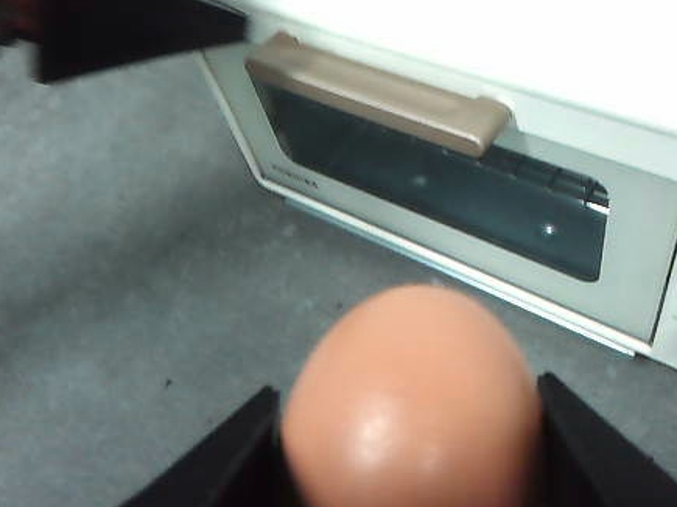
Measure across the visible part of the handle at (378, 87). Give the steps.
Physical size ≈ 2.4 cm
Edges: (368, 118), (384, 71)
Apparent size = √((384 − 368)² + (118 − 71)²) = 50 px
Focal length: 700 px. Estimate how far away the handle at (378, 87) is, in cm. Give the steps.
Distance = focal length × physical size / apparent size = 700 × 2.4 / 50 = 33.6 cm
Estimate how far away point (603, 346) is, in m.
0.436
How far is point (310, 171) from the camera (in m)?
0.482
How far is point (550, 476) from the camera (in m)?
0.103
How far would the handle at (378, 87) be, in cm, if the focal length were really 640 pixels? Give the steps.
Distance = focal length × physical size / apparent size = 640 × 2.4 / 50 = 30.7 cm
